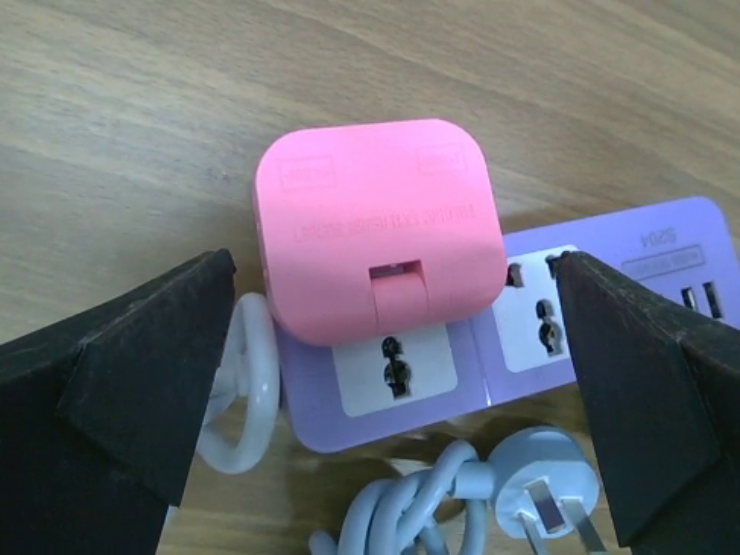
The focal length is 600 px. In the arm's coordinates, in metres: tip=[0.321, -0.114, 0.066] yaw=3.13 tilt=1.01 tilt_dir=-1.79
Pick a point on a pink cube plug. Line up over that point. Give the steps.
Pink cube plug: at (373, 224)
Spot straight below the gripper: (389, 262)
Gap right in the picture ≈ -0.004 m
Gap up in the picture ≈ 0.010 m
Picture right, in the arm's axes = (cos(yaw), sin(yaw)) = (cos(3.13), sin(3.13)) = (-1.000, 0.012)
Picture up, in the arm's axes = (-sin(yaw), cos(yaw)) = (-0.012, -1.000)
Move = gap right · picture right + gap up · picture up = -0.004 · (-1.000, 0.012) + 0.010 · (-0.012, -1.000) = (0.004, -0.010) m
Goal = tip + move = (0.321, -0.114) + (0.004, -0.010) = (0.325, -0.124) m
Distance to move = √(0.004² + (-0.010)²) = 0.011 m
Lined up before moving (within 0.02 m)? 0.011 < 0.02, so yes
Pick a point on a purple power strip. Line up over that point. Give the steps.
Purple power strip: at (655, 260)
Spot straight below the gripper: (389, 262)
Gap right in the picture ≈ 0.095 m
Gap up in the picture ≈ -0.002 m
Picture right, in the arm's axes = (cos(yaw), sin(yaw)) = (cos(3.13), sin(3.13)) = (-1.000, 0.012)
Picture up, in the arm's axes = (-sin(yaw), cos(yaw)) = (-0.012, -1.000)
Move = gap right · picture right + gap up · picture up = 0.095 · (-1.000, 0.012) + (-0.002) · (-0.012, -1.000) = (-0.095, 0.003) m
Goal = tip + move = (0.321, -0.114) + (-0.095, 0.003) = (0.226, -0.111) m
Distance to move = √((-0.095)² + 0.003²) = 0.095 m
Lined up before moving (within 0.02 m)? 0.095 ≥ 0.02, so no
